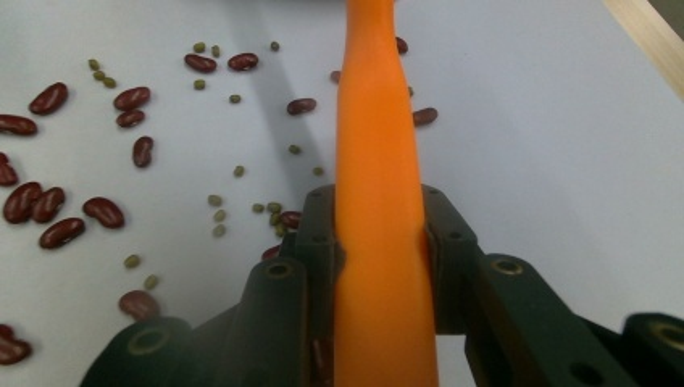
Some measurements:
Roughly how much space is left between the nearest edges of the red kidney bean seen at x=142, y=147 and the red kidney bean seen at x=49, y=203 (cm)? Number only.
2.7
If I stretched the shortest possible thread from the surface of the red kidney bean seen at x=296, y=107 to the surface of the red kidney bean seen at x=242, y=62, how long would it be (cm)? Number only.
2.8
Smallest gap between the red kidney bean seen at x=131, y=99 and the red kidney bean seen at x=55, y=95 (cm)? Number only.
2.0
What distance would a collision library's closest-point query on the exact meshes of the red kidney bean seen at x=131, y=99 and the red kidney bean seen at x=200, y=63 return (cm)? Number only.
2.3
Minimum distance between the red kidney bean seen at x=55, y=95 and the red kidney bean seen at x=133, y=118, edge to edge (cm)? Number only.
2.4
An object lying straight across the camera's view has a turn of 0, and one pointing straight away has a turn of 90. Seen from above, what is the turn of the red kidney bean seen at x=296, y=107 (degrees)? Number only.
18
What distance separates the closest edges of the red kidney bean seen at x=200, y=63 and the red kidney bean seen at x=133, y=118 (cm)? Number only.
3.3
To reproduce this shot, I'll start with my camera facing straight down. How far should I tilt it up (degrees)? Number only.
27
